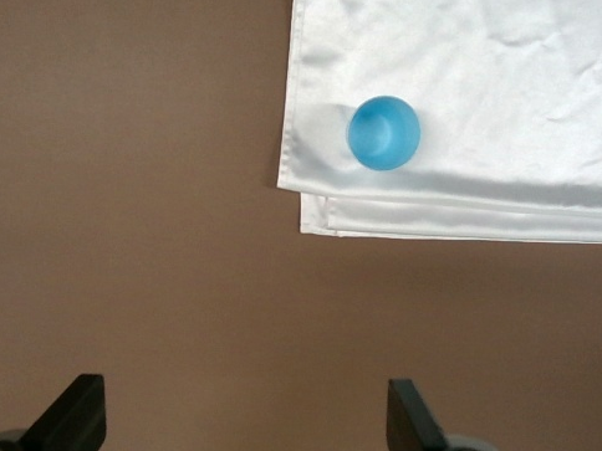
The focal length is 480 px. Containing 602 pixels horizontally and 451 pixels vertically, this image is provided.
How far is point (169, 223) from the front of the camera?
585 mm

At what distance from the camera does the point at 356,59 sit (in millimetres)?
557

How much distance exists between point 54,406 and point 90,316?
52.6cm

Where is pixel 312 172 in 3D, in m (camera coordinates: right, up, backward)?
(0.013, 0.063, -0.569)

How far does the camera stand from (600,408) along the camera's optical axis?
651mm

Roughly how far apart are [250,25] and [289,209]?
219 millimetres

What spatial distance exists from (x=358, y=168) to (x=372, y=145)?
83mm

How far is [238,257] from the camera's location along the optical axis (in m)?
0.596

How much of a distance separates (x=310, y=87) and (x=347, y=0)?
10.4cm

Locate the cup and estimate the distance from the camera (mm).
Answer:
(383,133), 487 mm

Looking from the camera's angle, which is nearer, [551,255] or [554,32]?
[554,32]

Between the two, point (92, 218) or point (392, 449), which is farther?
point (92, 218)

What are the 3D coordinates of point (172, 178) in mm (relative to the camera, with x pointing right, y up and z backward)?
(-156, 57, -575)

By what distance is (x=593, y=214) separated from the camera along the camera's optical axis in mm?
593

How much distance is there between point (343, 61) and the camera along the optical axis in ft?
1.826

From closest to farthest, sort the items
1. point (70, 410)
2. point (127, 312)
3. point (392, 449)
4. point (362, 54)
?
point (70, 410) → point (392, 449) → point (362, 54) → point (127, 312)

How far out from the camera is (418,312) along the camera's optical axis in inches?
24.26

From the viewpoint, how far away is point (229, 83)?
559 mm
